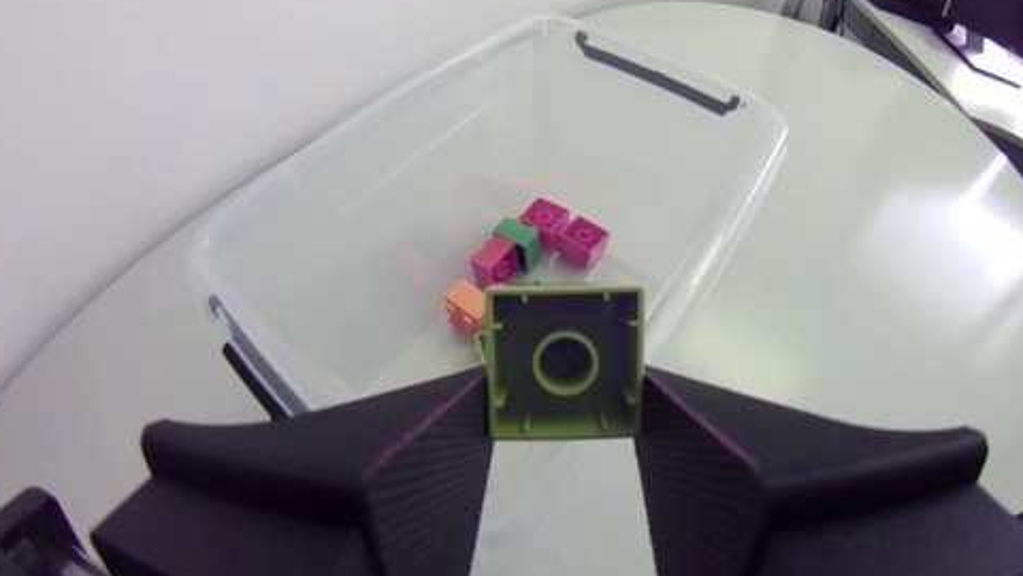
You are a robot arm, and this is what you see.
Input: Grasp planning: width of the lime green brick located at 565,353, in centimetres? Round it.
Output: 3
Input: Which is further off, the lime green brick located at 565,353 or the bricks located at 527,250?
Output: bricks
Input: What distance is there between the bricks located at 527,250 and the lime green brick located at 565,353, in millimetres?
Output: 268
